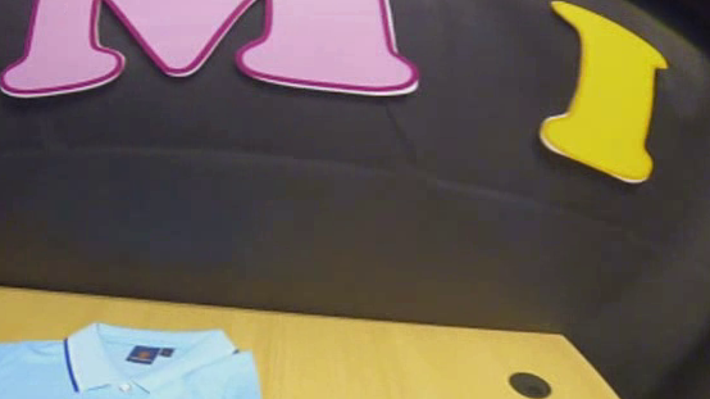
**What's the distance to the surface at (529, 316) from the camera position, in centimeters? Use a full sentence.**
Relative to the camera, the surface at (529, 316) sits at a depth of 52.7 cm.

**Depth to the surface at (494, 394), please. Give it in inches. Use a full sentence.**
From where the picture was taken, the surface at (494, 394) is about 14.9 in away.

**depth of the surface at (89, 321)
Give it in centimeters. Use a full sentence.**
The range from the camera to the surface at (89, 321) is 35.1 cm.

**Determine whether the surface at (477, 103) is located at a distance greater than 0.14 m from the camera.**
Yes.

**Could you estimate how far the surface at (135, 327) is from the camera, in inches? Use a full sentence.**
The distance from the camera to the surface at (135, 327) is 14.4 in.

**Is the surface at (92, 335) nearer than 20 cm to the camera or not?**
No.

